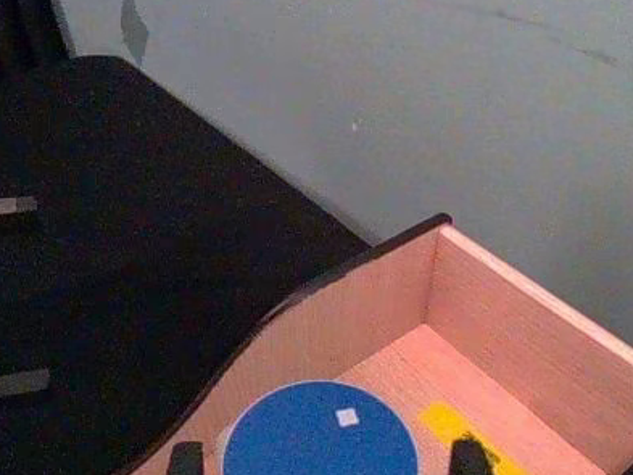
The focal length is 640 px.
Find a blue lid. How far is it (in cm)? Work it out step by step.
Pixel: (321, 470)
Edge pixels: (223, 469), (416, 469)
Span in pixels = 416 − 223 = 193 px
Real span ≈ 5.0 cm
Distance = focal length × real span / span in pixels = 640 × 5.0 / 193 = 16.6 cm
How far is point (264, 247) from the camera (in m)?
0.455
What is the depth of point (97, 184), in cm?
52.1
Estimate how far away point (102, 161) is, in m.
0.545
